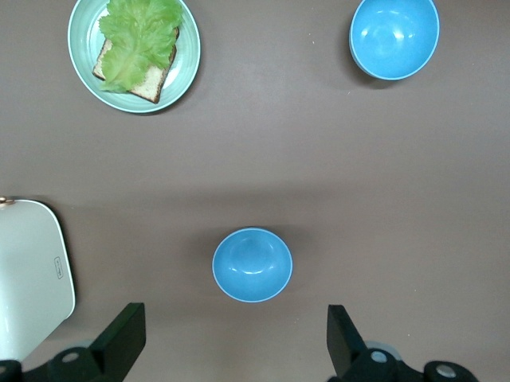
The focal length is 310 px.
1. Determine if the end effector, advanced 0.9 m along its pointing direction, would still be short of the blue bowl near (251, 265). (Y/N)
N
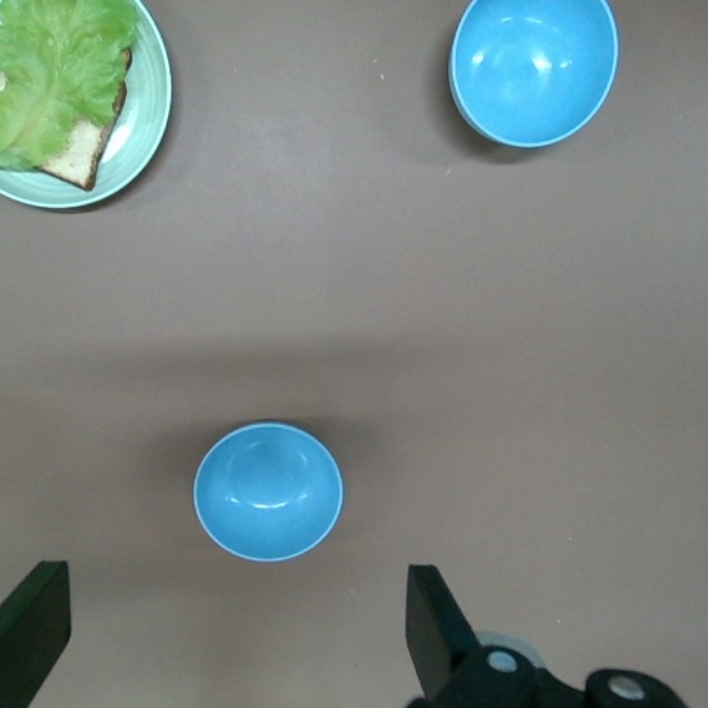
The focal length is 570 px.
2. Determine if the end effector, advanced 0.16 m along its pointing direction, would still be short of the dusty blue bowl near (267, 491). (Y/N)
Y
